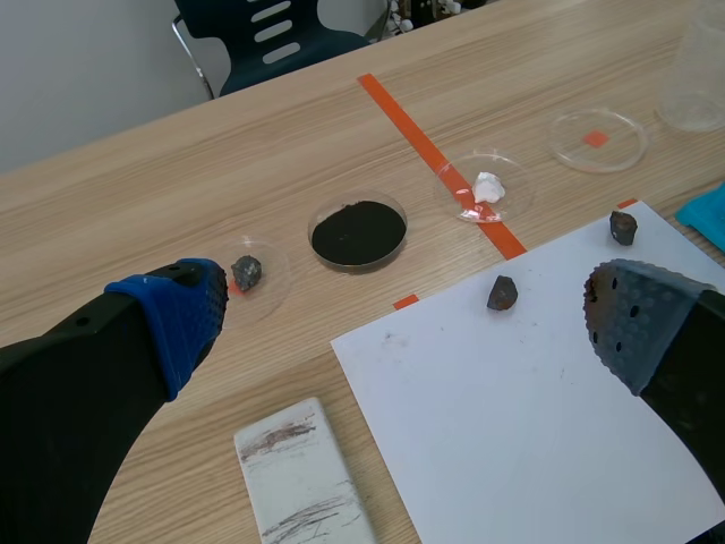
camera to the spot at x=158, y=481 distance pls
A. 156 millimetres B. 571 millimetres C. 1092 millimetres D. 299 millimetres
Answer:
D
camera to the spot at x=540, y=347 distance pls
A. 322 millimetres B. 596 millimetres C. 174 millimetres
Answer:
A
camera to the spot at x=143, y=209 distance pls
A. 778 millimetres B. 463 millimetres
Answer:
B
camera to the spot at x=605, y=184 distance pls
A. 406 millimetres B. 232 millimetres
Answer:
A
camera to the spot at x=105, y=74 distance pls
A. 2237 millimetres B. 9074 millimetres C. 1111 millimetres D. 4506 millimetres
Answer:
C
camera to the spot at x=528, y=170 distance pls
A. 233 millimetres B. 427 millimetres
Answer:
B
